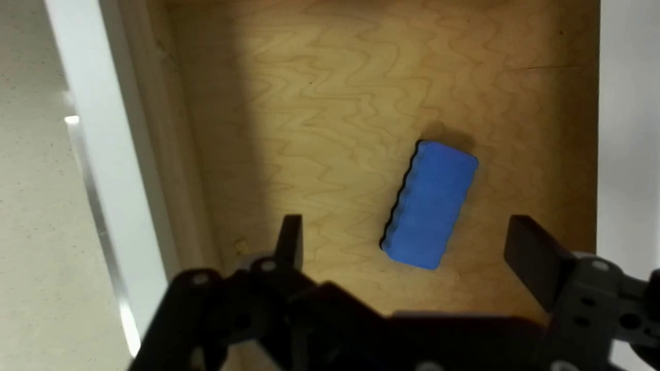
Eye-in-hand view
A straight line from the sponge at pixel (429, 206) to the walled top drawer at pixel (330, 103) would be one hundred twenty millimetres long.
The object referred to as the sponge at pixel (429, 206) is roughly one hundred seven millimetres long.
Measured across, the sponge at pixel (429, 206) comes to fifty-six millimetres.
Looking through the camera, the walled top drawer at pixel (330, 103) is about three hundred eleven millimetres away.
